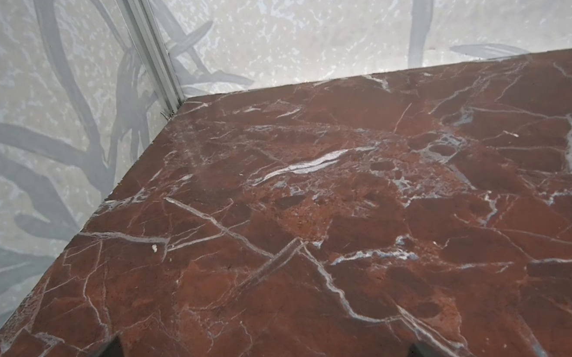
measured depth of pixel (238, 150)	13.2 inches
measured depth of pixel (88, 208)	14.0 inches
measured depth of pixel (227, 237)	9.4 inches
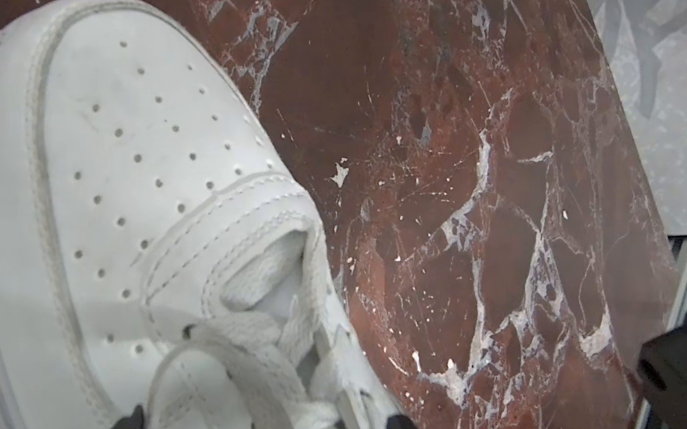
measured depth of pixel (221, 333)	4.2 inches
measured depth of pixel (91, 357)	4.0 inches
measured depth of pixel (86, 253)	4.0 inches
